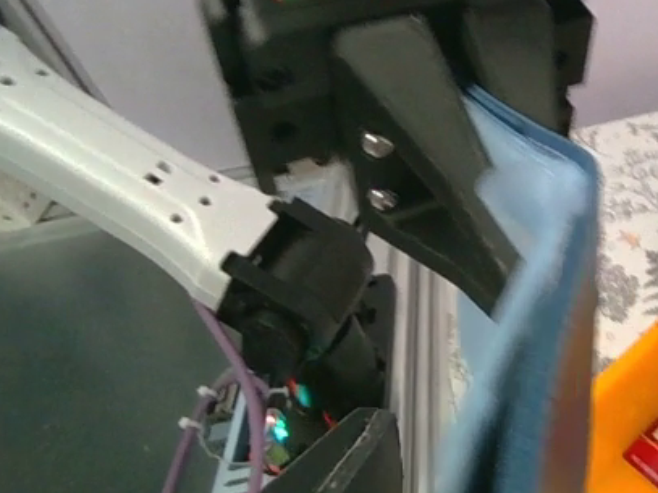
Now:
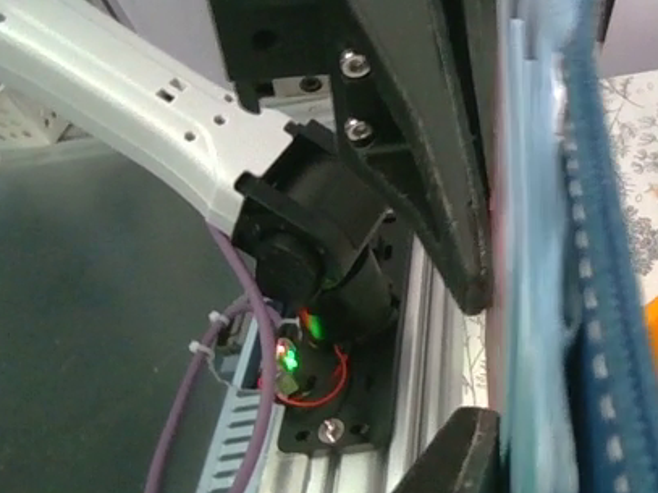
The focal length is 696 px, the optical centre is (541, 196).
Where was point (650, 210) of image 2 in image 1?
[623, 258]
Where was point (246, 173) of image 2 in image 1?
[232, 253]
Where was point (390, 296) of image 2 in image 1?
[376, 359]
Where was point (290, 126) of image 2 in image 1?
[274, 205]
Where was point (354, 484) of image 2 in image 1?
out of view
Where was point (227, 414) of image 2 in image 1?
[219, 489]
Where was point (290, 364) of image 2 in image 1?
[279, 434]
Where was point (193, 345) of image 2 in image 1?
[182, 421]
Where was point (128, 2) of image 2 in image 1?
[105, 84]
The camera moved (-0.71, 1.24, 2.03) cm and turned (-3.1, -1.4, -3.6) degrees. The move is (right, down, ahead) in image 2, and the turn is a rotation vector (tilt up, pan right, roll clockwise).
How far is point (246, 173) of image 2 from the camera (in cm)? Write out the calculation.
In image 1: (232, 253)
Lens distortion: small
Corrected for the turn = (232, 253) rotated by (3.1, 1.4, 3.6) degrees = (251, 196)
Disparity in y = 196 - 173 = 23 px
Pixels from centre = 196 - 196 = 0 px
Depth = (focal length * move down - pixels from centre * move ahead) / disparity = (696 * 1.24 - 0 * 2.03) / 23 = (863.04 - 0) / 23 = 863.04 / 23 = 37.5 cm
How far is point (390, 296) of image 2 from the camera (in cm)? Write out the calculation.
In image 1: (376, 359)
Lens distortion: small
Corrected for the turn = (376, 359) rotated by (3.1, 1.4, 3.6) degrees = (387, 309)
Disparity in y = 309 - 296 = 13 px
Pixels from centre = 309 - 196 = 113 px
Depth = (focal length * move down - pixels from centre * move ahead) / disparity = (696 * 1.24 - 113 * 2.03) / 13 = (863.04 - 229.39) / 13 = 633.65 / 13 = 48.7 cm
